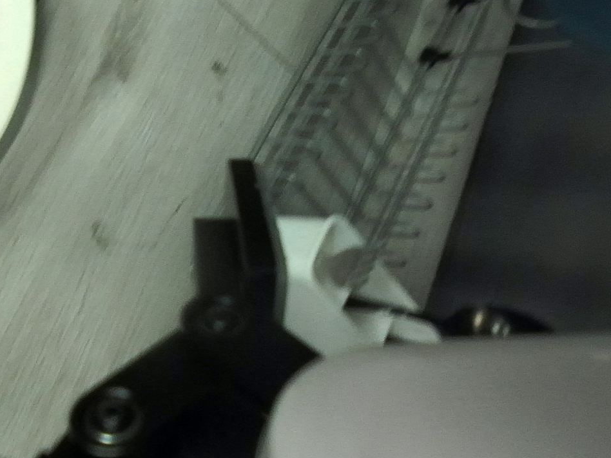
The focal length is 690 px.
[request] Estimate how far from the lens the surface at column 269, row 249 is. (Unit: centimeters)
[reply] I'd say 12.1 centimeters.
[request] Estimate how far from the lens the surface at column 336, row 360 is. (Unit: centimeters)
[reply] I'd say 8.8 centimeters.
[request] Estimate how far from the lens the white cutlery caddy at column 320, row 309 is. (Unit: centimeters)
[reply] I'd say 41.2 centimeters.
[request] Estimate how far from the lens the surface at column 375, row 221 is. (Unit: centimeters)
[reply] I'd say 59.2 centimeters.
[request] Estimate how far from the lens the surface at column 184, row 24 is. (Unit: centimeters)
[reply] I'd say 42.7 centimeters.
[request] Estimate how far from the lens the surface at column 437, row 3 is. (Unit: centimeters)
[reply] I'd say 64.7 centimeters.
